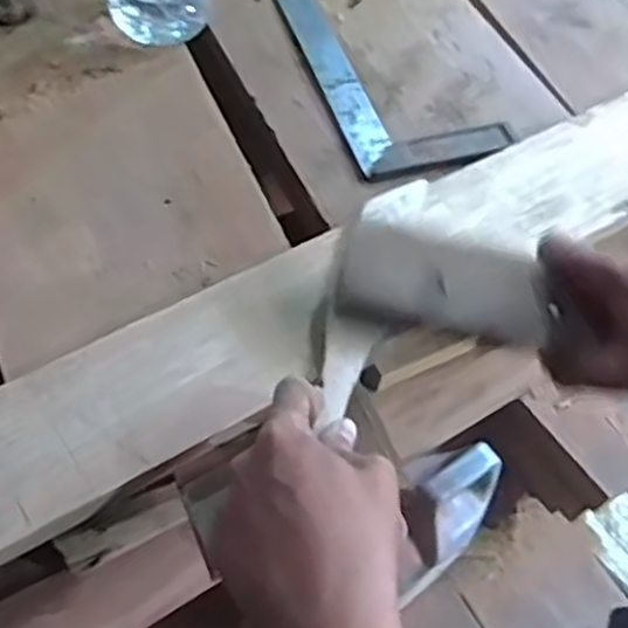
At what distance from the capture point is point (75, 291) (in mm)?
481

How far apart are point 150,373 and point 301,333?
0.09 meters

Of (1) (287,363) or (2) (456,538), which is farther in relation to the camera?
(2) (456,538)

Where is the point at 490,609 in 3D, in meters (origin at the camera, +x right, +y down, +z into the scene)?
(0.229, 0.391, 1.078)

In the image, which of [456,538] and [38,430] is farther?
[456,538]

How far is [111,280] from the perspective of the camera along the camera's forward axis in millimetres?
491

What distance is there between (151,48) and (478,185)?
0.920ft

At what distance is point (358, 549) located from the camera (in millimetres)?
330

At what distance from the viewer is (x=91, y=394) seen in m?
0.42

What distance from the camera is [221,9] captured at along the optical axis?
0.65 metres

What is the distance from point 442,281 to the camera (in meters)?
0.44

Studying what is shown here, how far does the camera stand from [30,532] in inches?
15.17

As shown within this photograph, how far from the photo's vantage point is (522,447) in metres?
1.12

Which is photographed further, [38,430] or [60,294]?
[60,294]

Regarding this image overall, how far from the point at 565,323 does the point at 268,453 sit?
183 mm

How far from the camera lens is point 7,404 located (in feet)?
1.36

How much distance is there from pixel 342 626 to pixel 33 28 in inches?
20.30

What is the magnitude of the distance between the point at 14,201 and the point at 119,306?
112 millimetres

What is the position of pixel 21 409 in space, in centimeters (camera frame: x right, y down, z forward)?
(-15.2, 5.0, 41.2)

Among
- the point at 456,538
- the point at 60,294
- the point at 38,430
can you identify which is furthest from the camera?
the point at 456,538

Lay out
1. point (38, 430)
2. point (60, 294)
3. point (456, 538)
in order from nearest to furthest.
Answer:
1. point (38, 430)
2. point (60, 294)
3. point (456, 538)

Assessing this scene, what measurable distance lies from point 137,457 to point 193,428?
0.109 ft

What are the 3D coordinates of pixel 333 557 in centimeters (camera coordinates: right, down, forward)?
(0.7, 9.8, 32.6)
